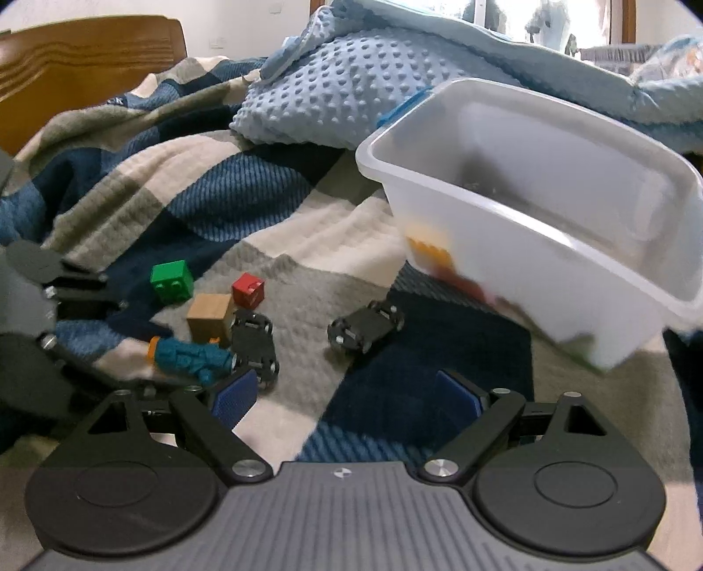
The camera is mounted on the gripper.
Question: Distance, the surface at column 570, row 157 to the surface at column 308, row 249? Report lengths in inches. Format: JSON
Answer: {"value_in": 11.2}

Question: What's the distance from my viewpoint to the surface at column 392, row 259? Report lengths in inches. Format: JSON
Answer: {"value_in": 13.0}

Question: Report the point-to-point distance between the bin near column 527, row 246 and the surface at column 384, row 413. Report lengths in inches. Format: JSON
Answer: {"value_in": 5.3}

Question: quilt visible? Format: JSON
Answer: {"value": true}

